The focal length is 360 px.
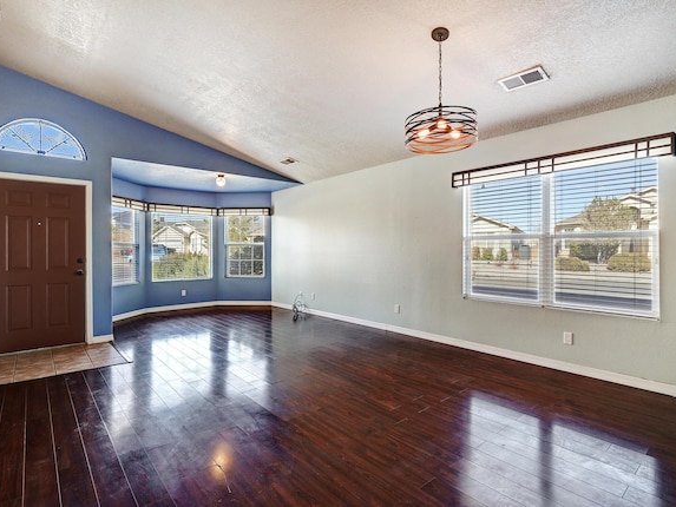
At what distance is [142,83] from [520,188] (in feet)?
14.8

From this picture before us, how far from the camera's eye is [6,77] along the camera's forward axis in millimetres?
4328

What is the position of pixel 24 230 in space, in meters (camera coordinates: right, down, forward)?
(-3.79, -0.28, 4.49)

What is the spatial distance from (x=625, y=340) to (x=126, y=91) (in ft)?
19.8

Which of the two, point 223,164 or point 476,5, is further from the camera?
point 223,164

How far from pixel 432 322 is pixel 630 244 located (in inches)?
93.6

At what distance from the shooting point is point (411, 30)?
2821 mm

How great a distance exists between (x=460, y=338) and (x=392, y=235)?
1.78 m

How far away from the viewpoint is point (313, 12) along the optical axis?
9.37 feet

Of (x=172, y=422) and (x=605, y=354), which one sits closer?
(x=172, y=422)

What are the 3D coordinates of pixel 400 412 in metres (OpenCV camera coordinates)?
(0.49, 1.23, 2.80)

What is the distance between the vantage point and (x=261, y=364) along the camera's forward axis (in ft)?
12.9

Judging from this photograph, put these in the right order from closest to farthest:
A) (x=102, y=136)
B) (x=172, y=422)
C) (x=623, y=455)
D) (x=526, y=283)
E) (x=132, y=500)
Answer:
(x=132, y=500) → (x=623, y=455) → (x=172, y=422) → (x=526, y=283) → (x=102, y=136)

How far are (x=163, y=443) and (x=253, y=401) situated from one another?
2.52ft

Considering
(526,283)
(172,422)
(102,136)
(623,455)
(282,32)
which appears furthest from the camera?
(102,136)

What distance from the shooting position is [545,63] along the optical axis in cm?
295

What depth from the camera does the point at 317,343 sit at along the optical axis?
189 inches

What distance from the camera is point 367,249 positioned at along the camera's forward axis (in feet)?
19.2

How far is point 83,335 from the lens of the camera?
4.83 metres

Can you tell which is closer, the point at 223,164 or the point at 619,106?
the point at 619,106

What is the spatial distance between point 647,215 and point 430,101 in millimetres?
2287

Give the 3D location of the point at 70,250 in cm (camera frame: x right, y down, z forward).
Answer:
(-345, -4, 477)

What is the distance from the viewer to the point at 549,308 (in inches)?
150
